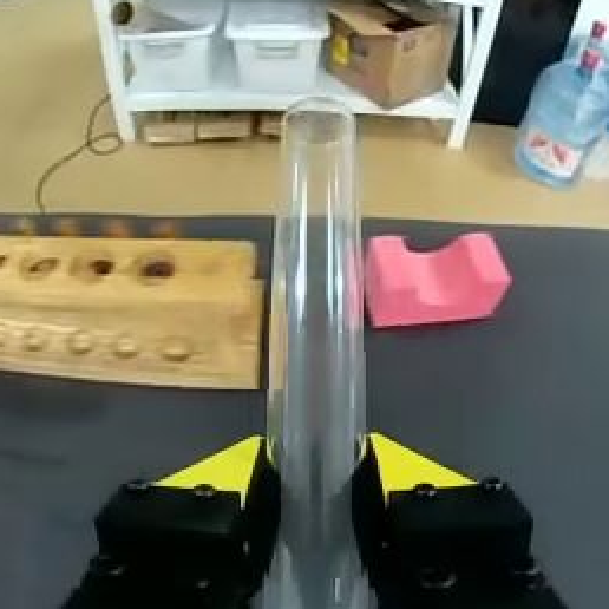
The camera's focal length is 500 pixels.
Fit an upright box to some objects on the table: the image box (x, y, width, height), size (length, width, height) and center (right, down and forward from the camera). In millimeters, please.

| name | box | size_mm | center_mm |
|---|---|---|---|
| pink foam block | [366, 231, 146, 97] | [85, 39, 42] | [77, -9, 300] |

